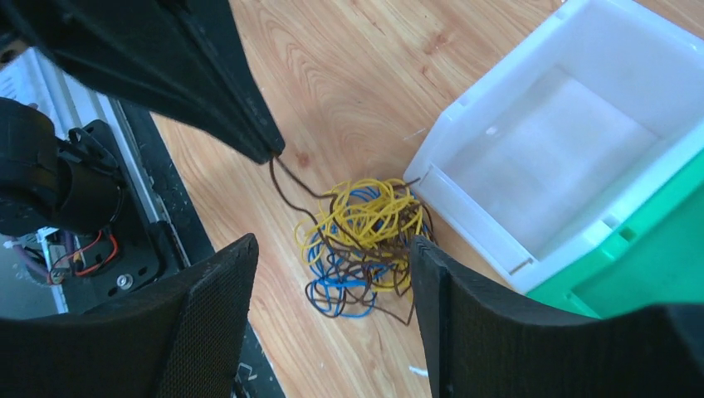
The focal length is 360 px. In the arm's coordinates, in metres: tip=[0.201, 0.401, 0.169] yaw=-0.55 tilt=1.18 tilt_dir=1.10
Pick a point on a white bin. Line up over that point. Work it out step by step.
White bin: pixel (560, 141)
Going straight down, the gripper lands at: (376, 275)
Offset right in the picture ≈ 0.154 m
Offset up in the picture ≈ 0.105 m
Picture right, in the arm's axes = (cos(yaw), sin(yaw)) = (cos(-0.55), sin(-0.55)) = (0.853, -0.523)
Picture up, in the arm's axes = (-sin(yaw), cos(yaw)) = (0.523, 0.853)
Move = offset right · picture right + offset up · picture up = 0.154 · (0.853, -0.523) + 0.105 · (0.523, 0.853) = (0.186, 0.009) m
Goal = tip + move = (0.201, 0.401) + (0.186, 0.009) = (0.387, 0.410) m
Length of the move = √(0.186² + 0.009²) = 0.186 m
Lined up before the move (within 0.02 m)? 0.186 ≥ 0.02, so no
